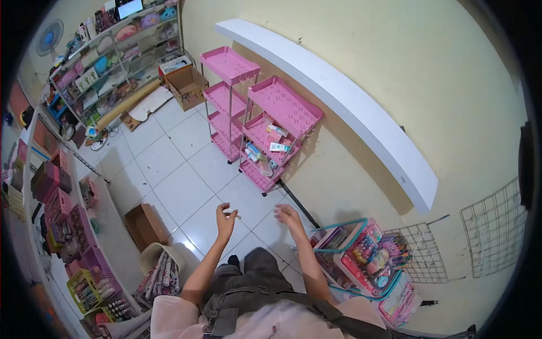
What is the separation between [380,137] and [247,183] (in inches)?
43.97

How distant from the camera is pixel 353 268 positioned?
0.620 meters

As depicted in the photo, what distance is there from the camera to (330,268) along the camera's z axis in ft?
2.891

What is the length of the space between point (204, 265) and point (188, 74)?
1.909 m

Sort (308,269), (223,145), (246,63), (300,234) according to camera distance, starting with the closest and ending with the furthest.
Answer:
(308,269) → (300,234) → (246,63) → (223,145)

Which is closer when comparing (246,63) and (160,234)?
(246,63)

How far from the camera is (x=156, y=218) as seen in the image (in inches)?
40.89

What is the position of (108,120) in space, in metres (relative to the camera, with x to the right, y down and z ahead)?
(-1.723, -0.487, 1.248)

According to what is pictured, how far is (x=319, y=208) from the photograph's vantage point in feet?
3.729

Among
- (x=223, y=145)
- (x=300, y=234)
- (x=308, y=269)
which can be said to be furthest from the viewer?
(x=223, y=145)

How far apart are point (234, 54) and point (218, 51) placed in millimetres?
103

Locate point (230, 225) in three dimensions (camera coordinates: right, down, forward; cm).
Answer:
(-10.2, 16.5, 45.8)

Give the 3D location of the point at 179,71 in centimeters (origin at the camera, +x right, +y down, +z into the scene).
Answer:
(-92.4, -98.8, 145.9)

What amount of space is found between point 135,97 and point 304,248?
2131 mm

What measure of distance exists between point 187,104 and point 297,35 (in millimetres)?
1342

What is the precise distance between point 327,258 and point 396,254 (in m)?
0.416

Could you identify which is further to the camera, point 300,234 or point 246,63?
point 246,63

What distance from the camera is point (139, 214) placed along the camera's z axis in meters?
1.125

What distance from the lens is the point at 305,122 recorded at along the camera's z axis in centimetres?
70.9

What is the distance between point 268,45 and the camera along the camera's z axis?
0.549 m

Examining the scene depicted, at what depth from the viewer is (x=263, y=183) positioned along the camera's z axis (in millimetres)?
1363

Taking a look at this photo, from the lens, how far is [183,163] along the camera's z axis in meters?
1.358
